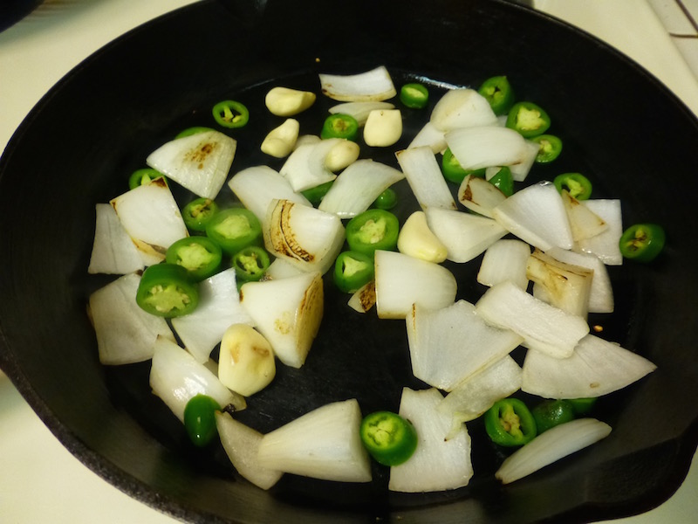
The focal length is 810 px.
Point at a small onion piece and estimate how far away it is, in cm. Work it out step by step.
Position in the image: (551, 447)
Endpoints: (495, 476), (605, 423)
Apparent span = sqrt((605 - 495)**2 + (476 - 423)**2) = 122 px
Real span ~ 4.4 cm
Distance from the camera = focal length * real span / apparent span = 810 * 4.4 / 122 = 29.2 cm
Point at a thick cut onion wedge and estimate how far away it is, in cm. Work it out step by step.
Position in the image: (584, 371)
Endpoints: (523, 378), (652, 362)
Apparent span = sqrt((652 - 523)**2 + (378 - 362)**2) = 130 px
Real span ~ 4.9 cm
Distance from the camera = focal length * real span / apparent span = 810 * 4.9 / 130 = 30.5 cm
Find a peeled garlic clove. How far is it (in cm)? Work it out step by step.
Position in the image: (245, 360)
Endpoints: (238, 324), (252, 394)
Apparent span = sqrt((252 - 238)**2 + (394 - 324)**2) = 71 px
Real span ~ 2.6 cm
Distance from the camera = focal length * real span / apparent span = 810 * 2.6 / 71 = 29.7 cm
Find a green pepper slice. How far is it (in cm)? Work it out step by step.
Position in the image: (167, 291)
Endpoints: (139, 285), (198, 298)
Apparent span = sqrt((198 - 139)**2 + (298 - 285)**2) = 60 px
Real span ~ 2.3 cm
Distance from the camera = focal length * real span / apparent span = 810 * 2.3 / 60 = 31.0 cm
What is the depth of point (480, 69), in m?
0.391
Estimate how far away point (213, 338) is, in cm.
31.3
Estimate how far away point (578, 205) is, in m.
0.343
